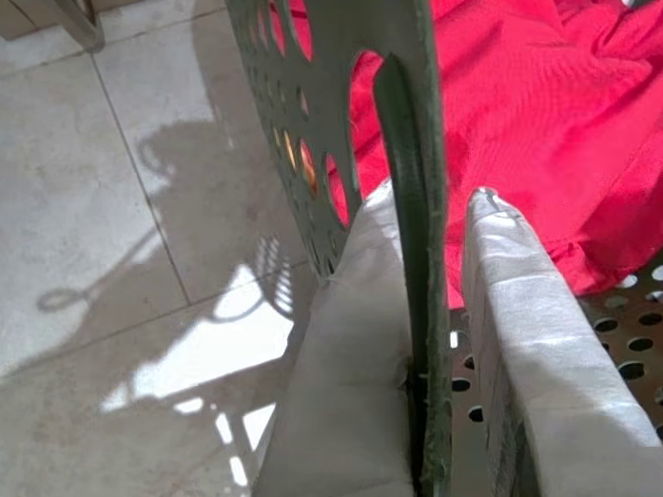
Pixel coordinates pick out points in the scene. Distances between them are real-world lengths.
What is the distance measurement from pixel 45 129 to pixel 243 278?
0.31m

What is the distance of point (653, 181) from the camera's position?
30.8 cm

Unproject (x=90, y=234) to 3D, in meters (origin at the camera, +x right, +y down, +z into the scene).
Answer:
(-0.306, -0.019, 0.819)

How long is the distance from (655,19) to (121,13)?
0.68 m

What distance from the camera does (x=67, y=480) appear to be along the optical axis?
787 millimetres

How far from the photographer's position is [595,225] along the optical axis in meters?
0.32

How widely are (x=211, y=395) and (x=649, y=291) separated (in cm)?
60.7

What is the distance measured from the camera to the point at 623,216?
1.028 feet

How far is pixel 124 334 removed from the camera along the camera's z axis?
816 millimetres

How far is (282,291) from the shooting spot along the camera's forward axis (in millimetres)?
831

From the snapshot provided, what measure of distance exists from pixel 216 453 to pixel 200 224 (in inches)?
11.54

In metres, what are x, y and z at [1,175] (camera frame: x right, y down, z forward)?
(-0.414, -0.093, 0.813)

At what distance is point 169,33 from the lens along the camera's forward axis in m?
0.83

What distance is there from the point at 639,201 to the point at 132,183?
0.66 metres

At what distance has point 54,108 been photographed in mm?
819

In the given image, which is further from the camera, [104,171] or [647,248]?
[104,171]

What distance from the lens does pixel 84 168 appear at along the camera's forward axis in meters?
0.82

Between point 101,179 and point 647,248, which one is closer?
point 647,248

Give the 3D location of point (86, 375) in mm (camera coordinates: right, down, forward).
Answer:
(-309, 161, 810)

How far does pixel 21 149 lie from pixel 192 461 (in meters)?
0.45

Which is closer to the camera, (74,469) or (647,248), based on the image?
(647,248)
